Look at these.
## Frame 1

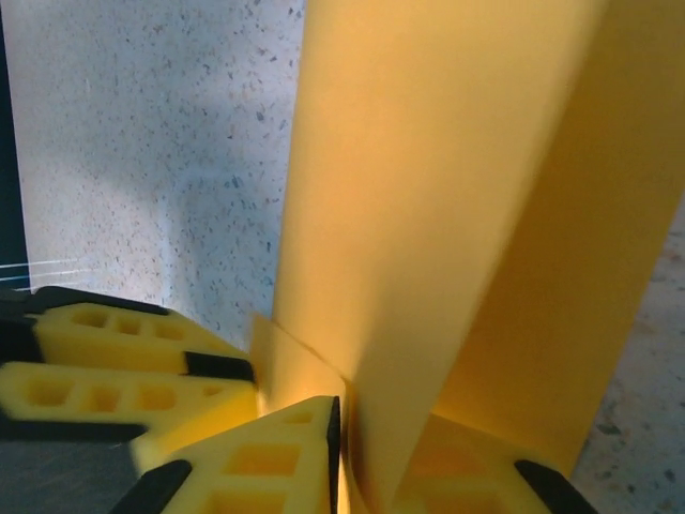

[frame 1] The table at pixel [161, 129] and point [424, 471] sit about 187 millimeters from each other.
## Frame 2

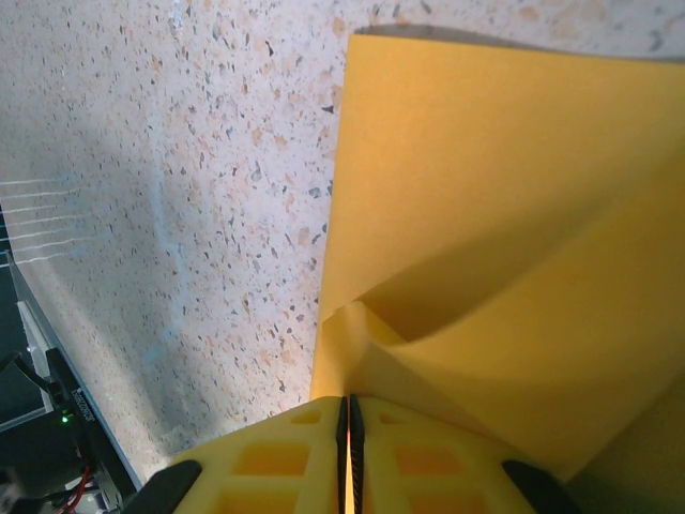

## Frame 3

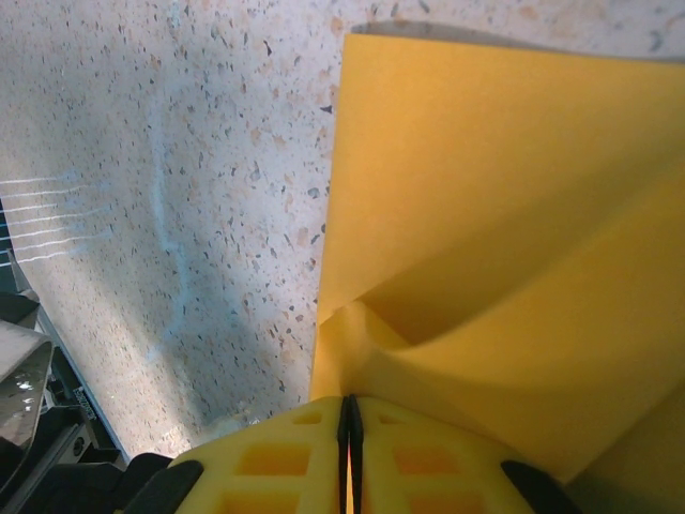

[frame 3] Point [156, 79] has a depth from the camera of 127 millimeters.
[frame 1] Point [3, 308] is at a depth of 115 millimeters.
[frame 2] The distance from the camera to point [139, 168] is 154 millimeters.
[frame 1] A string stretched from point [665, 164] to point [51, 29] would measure 410 millimeters.
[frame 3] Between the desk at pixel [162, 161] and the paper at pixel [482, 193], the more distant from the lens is the desk.
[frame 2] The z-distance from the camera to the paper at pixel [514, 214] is 58 millimeters.
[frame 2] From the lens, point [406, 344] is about 79 millimeters away.
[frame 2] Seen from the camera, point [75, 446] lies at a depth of 339 millimeters.
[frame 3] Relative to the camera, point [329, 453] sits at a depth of 65 millimeters.
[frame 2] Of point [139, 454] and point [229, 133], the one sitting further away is point [139, 454].
